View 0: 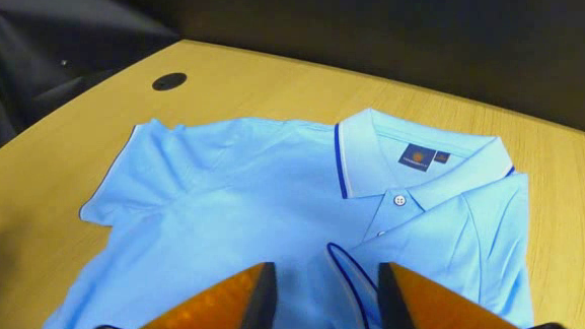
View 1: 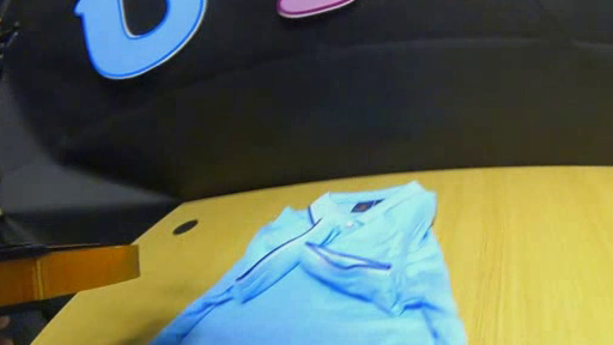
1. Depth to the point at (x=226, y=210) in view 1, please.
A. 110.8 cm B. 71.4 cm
B. 71.4 cm
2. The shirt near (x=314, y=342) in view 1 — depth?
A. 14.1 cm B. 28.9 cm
B. 28.9 cm
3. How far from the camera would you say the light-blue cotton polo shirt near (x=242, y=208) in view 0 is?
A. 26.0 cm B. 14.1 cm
A. 26.0 cm
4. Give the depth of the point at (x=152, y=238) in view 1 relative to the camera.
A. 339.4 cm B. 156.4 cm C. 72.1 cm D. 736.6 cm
C. 72.1 cm
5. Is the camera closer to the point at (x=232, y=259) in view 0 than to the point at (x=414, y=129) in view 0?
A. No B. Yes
B. Yes
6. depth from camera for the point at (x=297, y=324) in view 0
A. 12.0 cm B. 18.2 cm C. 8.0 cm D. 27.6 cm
B. 18.2 cm
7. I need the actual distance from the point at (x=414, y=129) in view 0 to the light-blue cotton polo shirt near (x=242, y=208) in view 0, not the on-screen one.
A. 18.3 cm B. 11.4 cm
A. 18.3 cm
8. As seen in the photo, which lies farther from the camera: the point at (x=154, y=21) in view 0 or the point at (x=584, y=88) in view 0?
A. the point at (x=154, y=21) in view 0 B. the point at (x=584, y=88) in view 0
A. the point at (x=154, y=21) in view 0
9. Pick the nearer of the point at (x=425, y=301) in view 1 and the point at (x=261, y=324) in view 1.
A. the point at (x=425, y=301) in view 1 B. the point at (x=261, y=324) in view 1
A. the point at (x=425, y=301) in view 1
